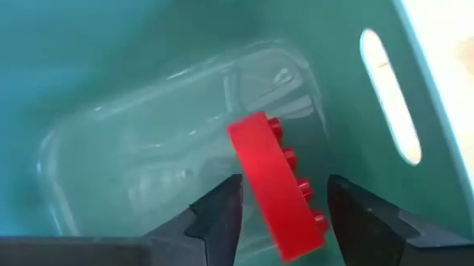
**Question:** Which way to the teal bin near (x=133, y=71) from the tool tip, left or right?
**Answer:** Looks like left.

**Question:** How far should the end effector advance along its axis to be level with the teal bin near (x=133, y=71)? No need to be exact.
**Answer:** 0.05m more.

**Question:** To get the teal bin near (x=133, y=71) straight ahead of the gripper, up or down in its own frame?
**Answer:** Go up.

